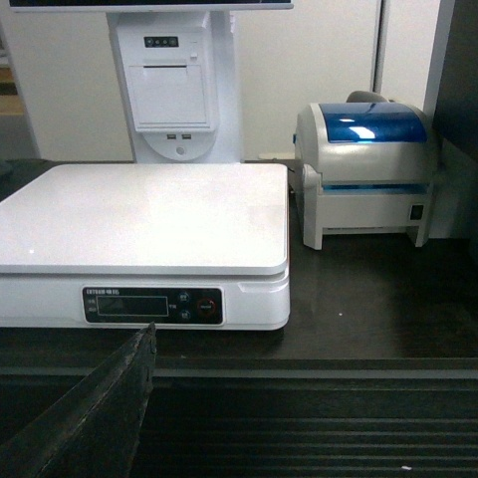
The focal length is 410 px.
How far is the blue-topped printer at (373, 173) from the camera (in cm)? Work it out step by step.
Real size: about 16.6 cm
Endpoints: (299, 176), (434, 172)
Size in pixels = sqrt((434 - 299)^2 + (176 - 172)^2) = 135 px
Depth = focal length * real size / size in pixels = 410 * 16.6 / 135 = 50.4 cm
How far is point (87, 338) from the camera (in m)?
0.398
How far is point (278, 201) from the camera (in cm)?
48.9
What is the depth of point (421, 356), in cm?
39.0
